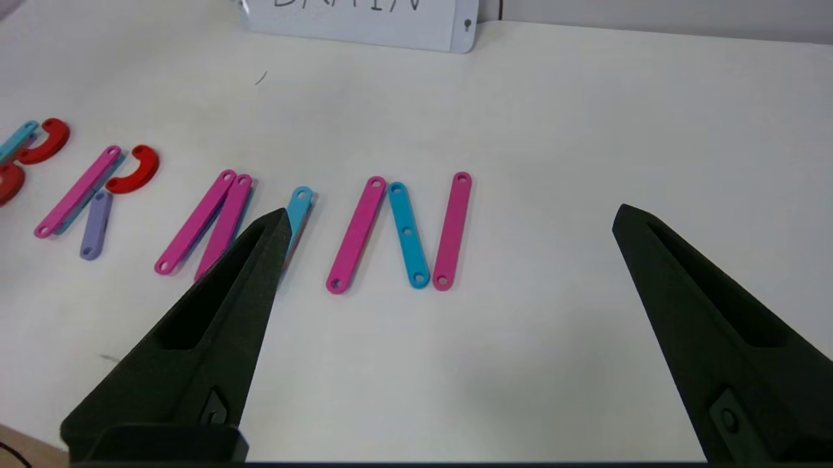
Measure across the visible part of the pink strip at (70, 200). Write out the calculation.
True size ~ 12.9 cm
Edge pixels: (39, 237), (118, 146)
Size in pixels = sqrt((118 - 39)**2 + (237 - 146)**2) = 121 px
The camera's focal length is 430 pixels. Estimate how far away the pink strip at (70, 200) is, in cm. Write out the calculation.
Distance from the camera = focal length * true size / size in pixels = 430 * 12.9 / 121 = 45.8 cm
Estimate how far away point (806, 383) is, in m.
0.070
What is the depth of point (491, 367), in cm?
33.2
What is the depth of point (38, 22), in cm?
68.6
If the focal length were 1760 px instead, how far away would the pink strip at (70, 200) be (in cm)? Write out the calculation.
Distance from the camera = focal length * true size / size in pixels = 1760 * 12.9 / 121 = 187.6 cm
